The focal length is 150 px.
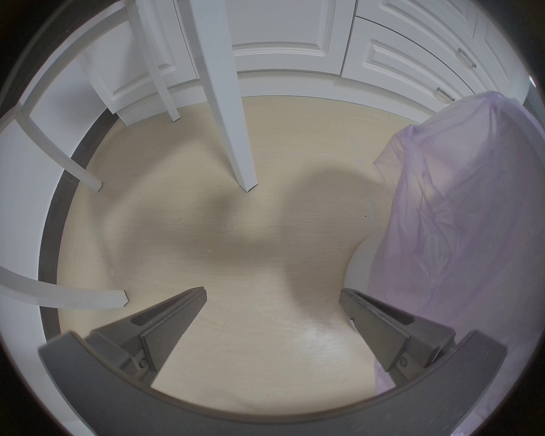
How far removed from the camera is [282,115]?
332mm

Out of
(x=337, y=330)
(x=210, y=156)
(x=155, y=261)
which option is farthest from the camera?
(x=210, y=156)

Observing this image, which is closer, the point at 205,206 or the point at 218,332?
the point at 218,332

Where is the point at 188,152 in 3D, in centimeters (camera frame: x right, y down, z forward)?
(-19.1, -15.1, 29.4)

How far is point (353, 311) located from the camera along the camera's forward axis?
0.231 feet

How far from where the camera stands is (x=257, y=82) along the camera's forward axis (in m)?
0.330

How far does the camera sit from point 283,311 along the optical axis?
7.29 inches

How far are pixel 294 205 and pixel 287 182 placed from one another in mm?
45

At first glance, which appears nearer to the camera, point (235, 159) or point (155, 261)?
point (235, 159)

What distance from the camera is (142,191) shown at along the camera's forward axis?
264mm

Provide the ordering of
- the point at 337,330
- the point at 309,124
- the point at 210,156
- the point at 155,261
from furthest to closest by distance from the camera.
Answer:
the point at 309,124, the point at 210,156, the point at 155,261, the point at 337,330

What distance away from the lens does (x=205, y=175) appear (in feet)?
0.880

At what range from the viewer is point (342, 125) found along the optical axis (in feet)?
1.045

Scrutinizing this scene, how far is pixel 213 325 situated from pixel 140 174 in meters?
0.376

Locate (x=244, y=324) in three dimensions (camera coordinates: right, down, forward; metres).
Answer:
(-0.039, 0.151, 0.179)

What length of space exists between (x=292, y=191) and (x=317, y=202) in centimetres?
4.7

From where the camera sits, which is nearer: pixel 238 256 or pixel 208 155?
pixel 238 256

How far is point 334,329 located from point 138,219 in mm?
408

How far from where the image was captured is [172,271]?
0.206 m

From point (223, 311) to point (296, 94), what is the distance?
0.563 metres

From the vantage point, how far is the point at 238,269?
0.207 meters

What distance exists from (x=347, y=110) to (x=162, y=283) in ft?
2.001

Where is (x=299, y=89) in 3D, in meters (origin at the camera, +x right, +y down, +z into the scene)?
(0.082, -0.384, 0.348)
